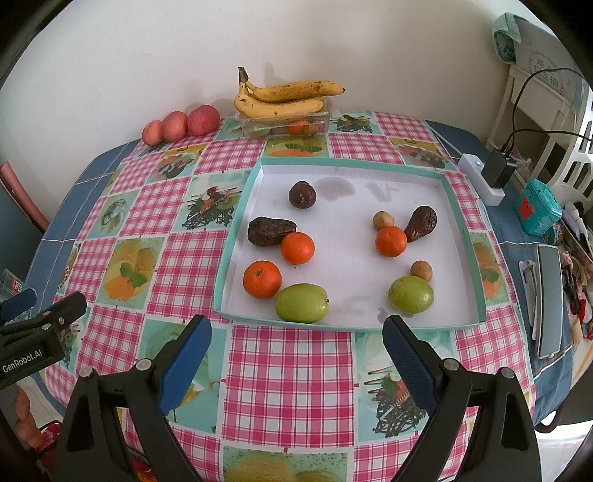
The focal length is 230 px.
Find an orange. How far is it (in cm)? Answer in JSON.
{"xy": [261, 279], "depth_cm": 21.5}
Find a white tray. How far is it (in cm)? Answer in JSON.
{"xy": [460, 223], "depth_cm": 24.5}
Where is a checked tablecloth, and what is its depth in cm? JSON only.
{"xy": [289, 371], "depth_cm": 19.6}
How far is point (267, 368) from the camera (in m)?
0.20
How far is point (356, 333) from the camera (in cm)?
21.3
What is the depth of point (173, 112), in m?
0.41
